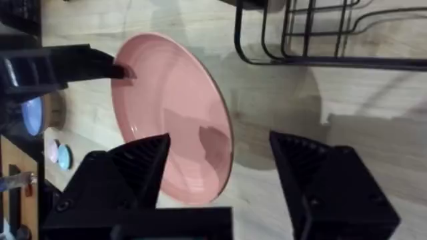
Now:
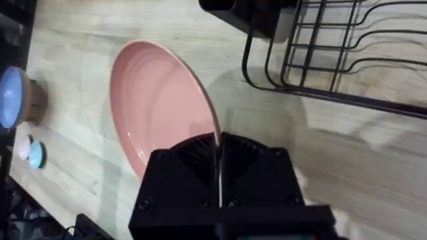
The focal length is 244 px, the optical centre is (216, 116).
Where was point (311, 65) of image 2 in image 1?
[312, 30]
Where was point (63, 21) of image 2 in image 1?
[67, 25]
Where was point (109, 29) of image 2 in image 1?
[109, 26]
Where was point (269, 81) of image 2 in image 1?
[267, 54]
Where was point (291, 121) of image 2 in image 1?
[298, 94]
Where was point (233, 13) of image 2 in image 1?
out of view
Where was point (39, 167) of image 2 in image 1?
[69, 168]
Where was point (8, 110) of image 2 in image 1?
[32, 118]
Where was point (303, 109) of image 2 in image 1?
[312, 80]
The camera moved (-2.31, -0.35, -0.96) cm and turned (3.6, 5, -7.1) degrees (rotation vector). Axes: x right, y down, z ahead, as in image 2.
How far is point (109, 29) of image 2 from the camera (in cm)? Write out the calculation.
In image 1: (109, 26)
Lens distortion: small
With the camera's turn undone = (109, 26) rotated by (-3.6, -5, 7.1) degrees = (97, 26)
Disparity in x = 97 - 109 = -12 px
Pixels from centre = 97 - 216 = -119 px
Depth = (focal length * move right - pixels from centre * move ahead) / disparity = (244 * (-2.31) - (-119) * (-0.96)) / (-12) = (-563.64 - 114.24) / (-12) = -677.88 / (-12) = 56.5 cm
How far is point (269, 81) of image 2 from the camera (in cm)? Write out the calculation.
In image 1: (267, 54)
Lens distortion: small
With the camera's turn undone = (267, 54) rotated by (-3.6, -5, 7.1) degrees = (251, 76)
Disparity in x = 251 - 269 = -18 px
Pixels from centre = 251 - 216 = 35 px
Depth = (focal length * move right - pixels from centre * move ahead) / disparity = (244 * (-2.31) - 35 * (-0.96)) / (-18) = (-563.64 - (-33.6)) / (-18) = -530.04 / (-18) = 29.4 cm
